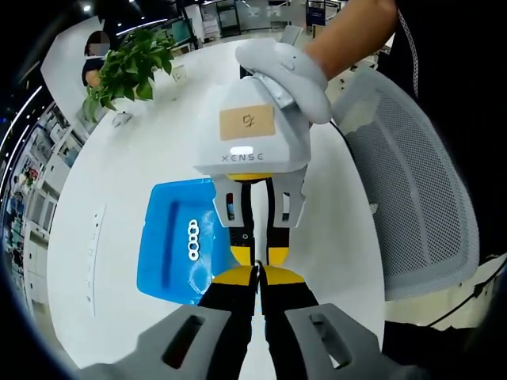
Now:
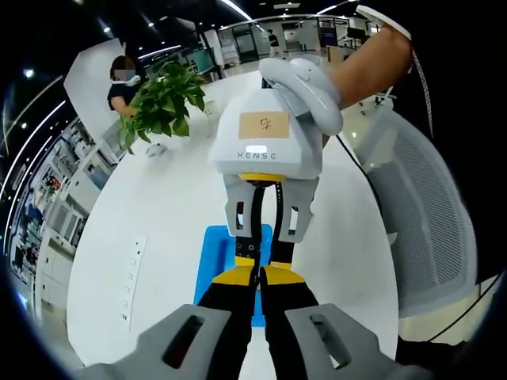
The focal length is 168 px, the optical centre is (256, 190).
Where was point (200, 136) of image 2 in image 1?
[166, 100]
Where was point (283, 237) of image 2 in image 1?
moved
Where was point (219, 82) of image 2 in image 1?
[195, 53]
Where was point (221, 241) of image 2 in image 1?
[172, 202]
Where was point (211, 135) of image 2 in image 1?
[178, 99]
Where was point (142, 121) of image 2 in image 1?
[108, 88]
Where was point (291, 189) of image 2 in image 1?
moved
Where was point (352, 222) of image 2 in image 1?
[327, 183]
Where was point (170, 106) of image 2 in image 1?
[134, 68]
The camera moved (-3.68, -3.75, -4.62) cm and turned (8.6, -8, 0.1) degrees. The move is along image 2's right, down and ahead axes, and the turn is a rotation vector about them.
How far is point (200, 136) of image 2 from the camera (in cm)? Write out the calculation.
In image 1: (166, 100)
Lens distortion: too large to triangulate
Depth by eye ≈ 64.3 cm
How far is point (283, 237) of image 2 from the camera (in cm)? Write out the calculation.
In image 1: it moved, so can't triangulate
Depth by eye ≈ 15.0 cm
